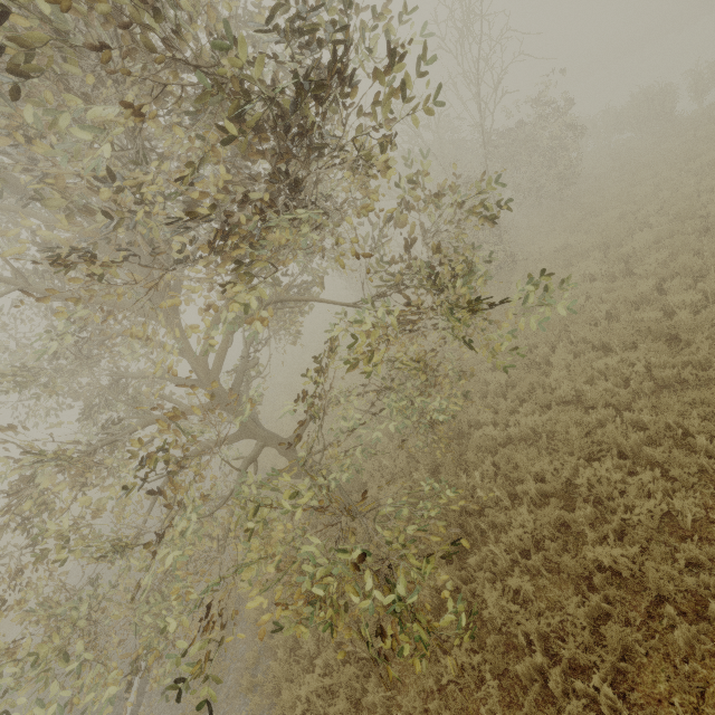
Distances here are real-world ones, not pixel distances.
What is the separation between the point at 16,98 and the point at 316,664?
8471mm

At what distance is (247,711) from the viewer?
6629 millimetres

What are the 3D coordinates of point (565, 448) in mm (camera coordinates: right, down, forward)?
(4080, 1783, 7000)

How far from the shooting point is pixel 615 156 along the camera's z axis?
1802 cm

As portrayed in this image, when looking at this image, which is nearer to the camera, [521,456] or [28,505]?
[28,505]

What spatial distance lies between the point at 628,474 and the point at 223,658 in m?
9.03

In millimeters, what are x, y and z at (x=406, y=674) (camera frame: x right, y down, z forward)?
(786, 5125, 5785)

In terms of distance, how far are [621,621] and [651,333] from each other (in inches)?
237

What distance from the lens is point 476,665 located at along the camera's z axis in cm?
509

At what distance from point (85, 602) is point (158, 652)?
1609mm

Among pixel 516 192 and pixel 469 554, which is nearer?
pixel 469 554

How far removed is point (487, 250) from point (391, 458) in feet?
27.7

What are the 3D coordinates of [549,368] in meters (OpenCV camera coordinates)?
(4.76, 0.26, 8.88)

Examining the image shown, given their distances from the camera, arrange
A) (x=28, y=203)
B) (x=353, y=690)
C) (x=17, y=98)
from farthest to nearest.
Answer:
(x=353, y=690), (x=28, y=203), (x=17, y=98)

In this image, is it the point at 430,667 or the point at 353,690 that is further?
the point at 353,690

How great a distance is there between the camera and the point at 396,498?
8117 millimetres

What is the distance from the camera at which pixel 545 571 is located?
5.80 meters

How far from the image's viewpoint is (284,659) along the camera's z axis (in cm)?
690

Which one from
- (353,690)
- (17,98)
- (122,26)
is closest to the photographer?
(122,26)

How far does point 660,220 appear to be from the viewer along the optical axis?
36.4ft

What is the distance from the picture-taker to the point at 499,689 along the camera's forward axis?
5.03 metres
